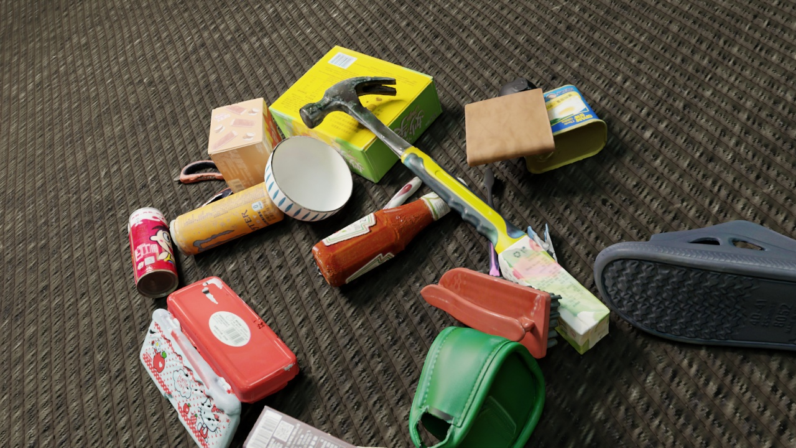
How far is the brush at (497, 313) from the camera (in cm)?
57.4
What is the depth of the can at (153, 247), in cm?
79.6
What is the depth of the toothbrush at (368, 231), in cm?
73.7
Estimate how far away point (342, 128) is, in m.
0.805
